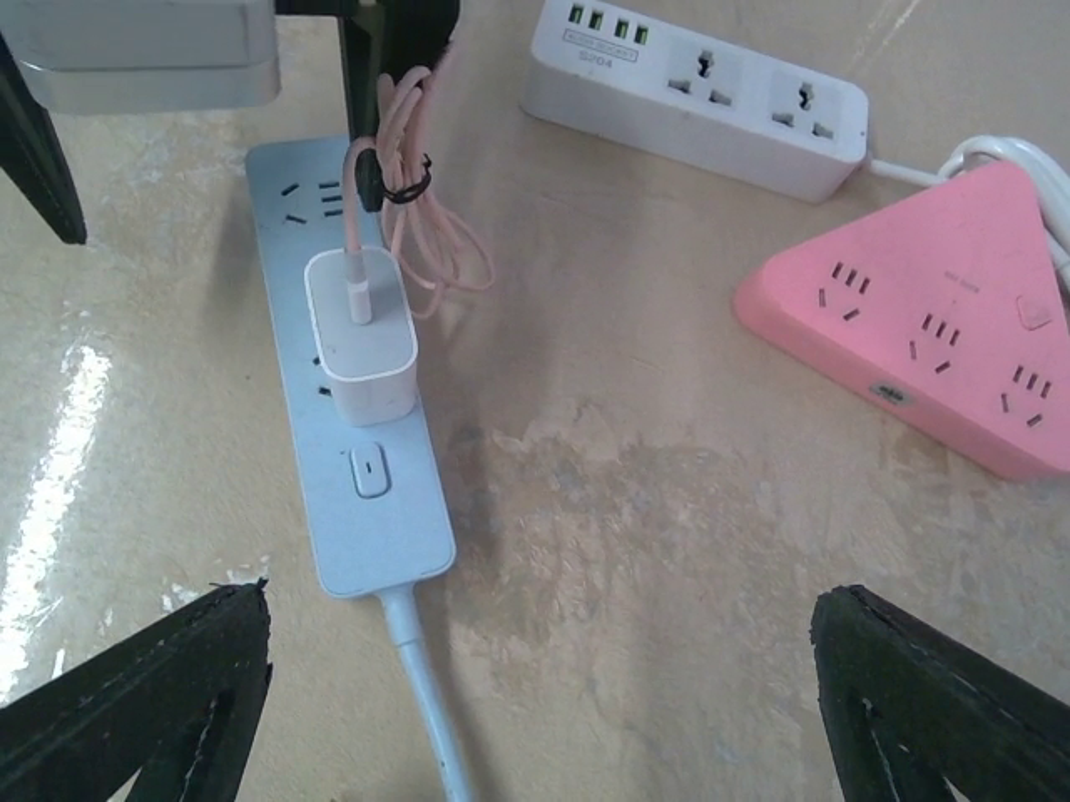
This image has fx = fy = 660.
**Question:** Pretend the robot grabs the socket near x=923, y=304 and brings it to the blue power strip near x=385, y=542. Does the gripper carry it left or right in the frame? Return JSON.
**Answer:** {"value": "left"}

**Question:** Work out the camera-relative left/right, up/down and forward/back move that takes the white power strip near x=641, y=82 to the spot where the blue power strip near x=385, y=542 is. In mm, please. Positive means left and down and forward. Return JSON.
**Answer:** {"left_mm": 94, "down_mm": 185, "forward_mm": -79}

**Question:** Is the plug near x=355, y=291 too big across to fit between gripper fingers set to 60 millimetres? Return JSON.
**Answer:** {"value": false}

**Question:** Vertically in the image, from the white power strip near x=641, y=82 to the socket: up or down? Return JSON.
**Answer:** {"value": "down"}

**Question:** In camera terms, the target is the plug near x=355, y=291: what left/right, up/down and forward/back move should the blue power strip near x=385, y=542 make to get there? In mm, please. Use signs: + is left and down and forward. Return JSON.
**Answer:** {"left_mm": 2, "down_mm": -75, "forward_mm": -27}

